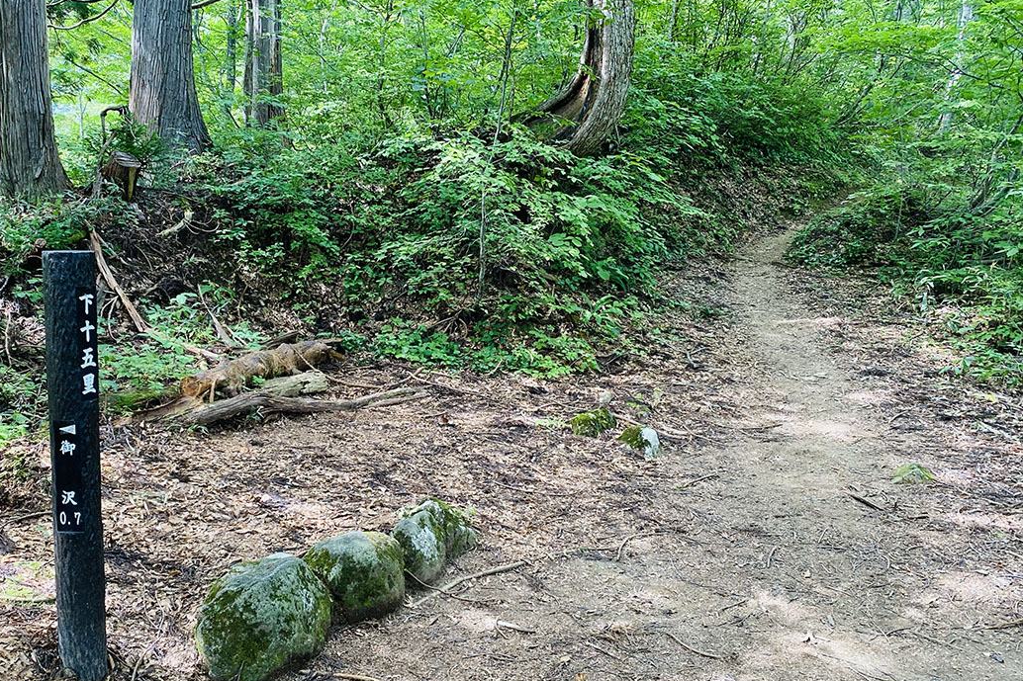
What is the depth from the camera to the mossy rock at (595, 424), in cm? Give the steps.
Opposite edges: (572, 429), (614, 417)
Physical size across the line of sight: about 38.7 cm
Apparent size = sqrt((614 - 572)^2 + (429 - 417)^2) = 44 px
Focal length: about 670 px
Depth = focal length * physical size / apparent size = 670 * 38.7 / 44 = 589.3 cm
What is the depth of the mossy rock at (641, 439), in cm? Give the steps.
Opposite edges: (625, 428), (659, 452)
Physical size across the line of sight: about 35.3 cm
Apparent size = sqrt((659 - 625)^2 + (452 - 428)^2) = 42 px
Depth = focal length * physical size / apparent size = 670 * 35.3 / 42 = 563.1 cm
